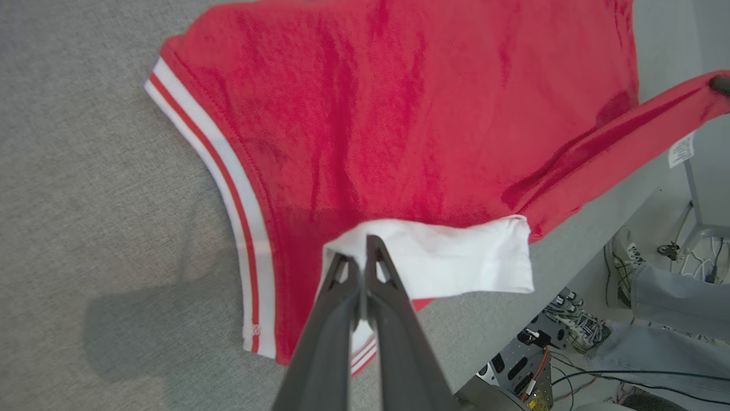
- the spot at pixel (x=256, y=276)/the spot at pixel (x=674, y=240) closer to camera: The spot at pixel (x=256, y=276).
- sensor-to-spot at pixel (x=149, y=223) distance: 14.9 cm.
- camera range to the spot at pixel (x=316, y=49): 16.6 cm.
